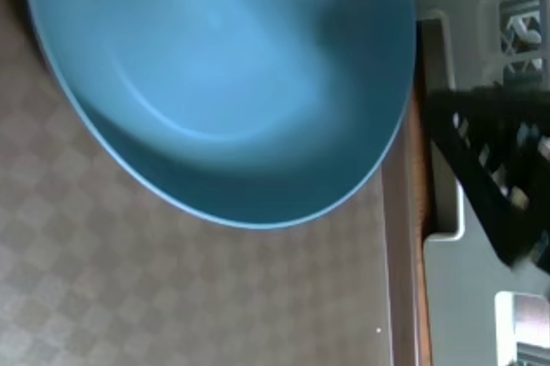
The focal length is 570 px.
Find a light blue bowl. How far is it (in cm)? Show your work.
Pixel: (229, 39)
Opposite edges: (59, 81), (410, 81)
Size in the image = 410 - 59 = 351 px
True size ~ 17.5 cm
Distance from the camera = focal length * true size / size in the image = 570 * 17.5 / 351 = 28.4 cm
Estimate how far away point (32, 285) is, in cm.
23.9
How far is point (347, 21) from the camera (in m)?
0.322
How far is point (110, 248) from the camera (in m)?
0.260
